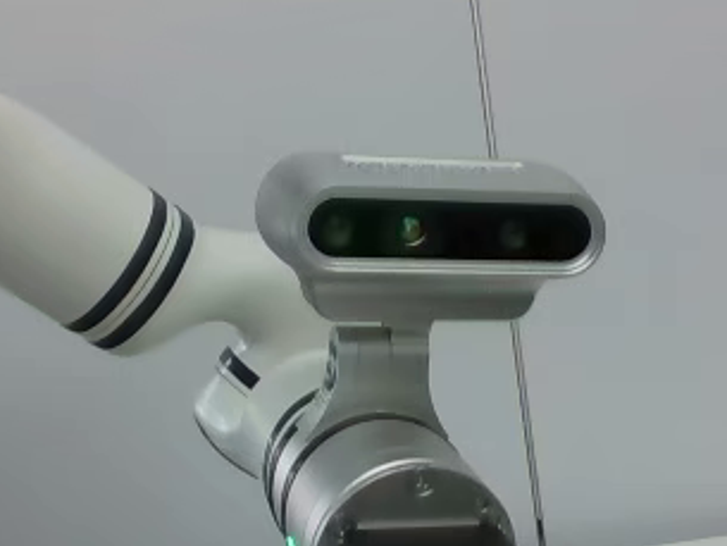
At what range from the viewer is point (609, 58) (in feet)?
2.68

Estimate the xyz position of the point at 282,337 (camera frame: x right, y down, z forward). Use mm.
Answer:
(-31, 25, 551)

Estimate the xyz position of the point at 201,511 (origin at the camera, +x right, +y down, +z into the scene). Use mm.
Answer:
(-96, 141, 848)

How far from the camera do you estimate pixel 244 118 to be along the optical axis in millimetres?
821

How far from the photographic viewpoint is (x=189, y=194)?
0.83 metres

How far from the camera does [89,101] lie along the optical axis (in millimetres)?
822

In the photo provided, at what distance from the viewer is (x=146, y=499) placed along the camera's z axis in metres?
0.85

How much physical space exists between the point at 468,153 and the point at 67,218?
37.4 cm

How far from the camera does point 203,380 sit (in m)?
0.84

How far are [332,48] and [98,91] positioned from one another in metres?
0.13

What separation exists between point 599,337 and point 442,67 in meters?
0.18

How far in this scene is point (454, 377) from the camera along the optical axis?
32.91 inches

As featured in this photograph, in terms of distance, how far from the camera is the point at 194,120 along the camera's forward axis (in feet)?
2.70

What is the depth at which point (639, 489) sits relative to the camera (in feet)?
2.77

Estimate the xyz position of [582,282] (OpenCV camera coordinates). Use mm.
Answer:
(127, 5, 830)

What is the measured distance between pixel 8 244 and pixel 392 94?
37.5cm

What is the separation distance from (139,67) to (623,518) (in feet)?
1.25

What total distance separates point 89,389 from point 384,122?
0.23m
